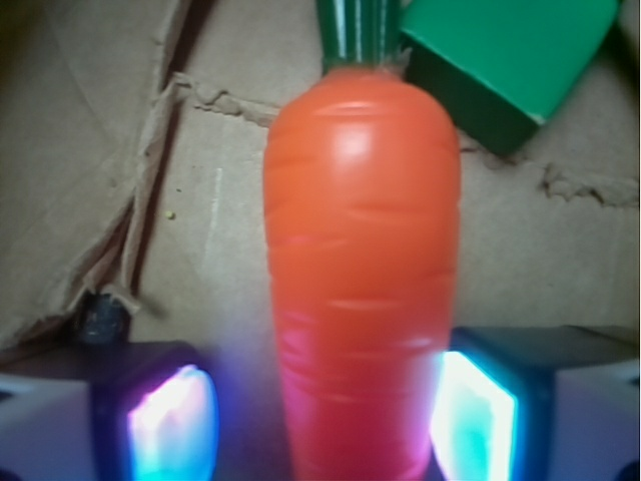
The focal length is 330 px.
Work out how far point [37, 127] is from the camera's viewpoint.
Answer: about 7.8 cm
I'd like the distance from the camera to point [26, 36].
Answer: about 7.9 cm
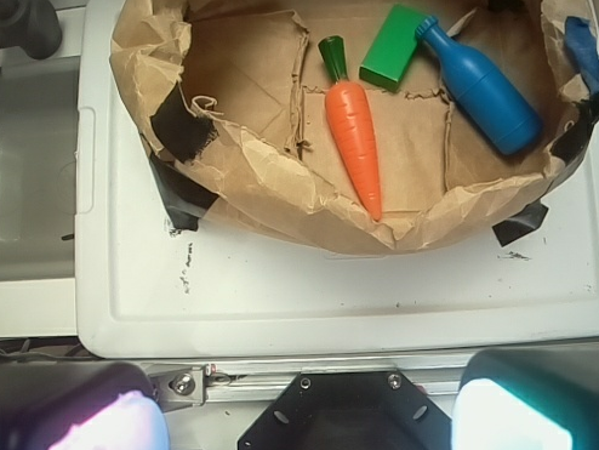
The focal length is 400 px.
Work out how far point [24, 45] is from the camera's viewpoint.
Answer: about 32.6 cm
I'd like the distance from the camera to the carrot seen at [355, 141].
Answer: about 27.5 cm
